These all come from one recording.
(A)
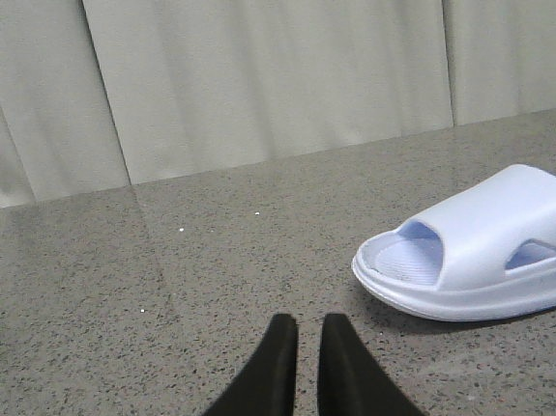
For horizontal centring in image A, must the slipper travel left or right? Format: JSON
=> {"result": "left"}
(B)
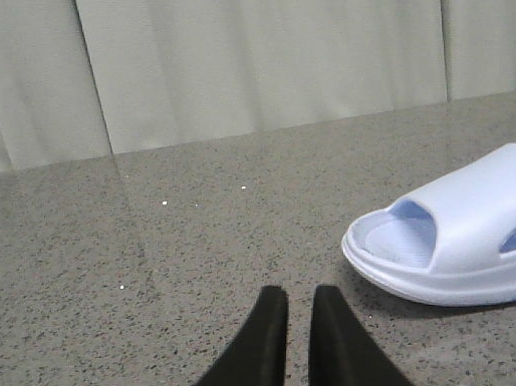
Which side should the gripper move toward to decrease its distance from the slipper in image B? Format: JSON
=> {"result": "right"}
